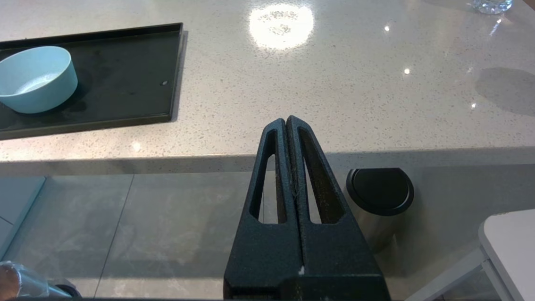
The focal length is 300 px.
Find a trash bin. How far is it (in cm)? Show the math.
Location: (379, 186)
Opposite edges: (360, 212), (414, 195)
Apparent span = √((414 - 360)² + (212 - 195)²) = 57 px
True span ≈ 17.5 cm
Distance = focal length · true span / apparent span = 300 · 17.5 / 57 = 92.1 cm
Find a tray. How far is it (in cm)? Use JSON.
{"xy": [125, 59], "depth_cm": 52.5}
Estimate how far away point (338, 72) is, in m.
0.478
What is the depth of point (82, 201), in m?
1.294
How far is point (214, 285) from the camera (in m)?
1.065
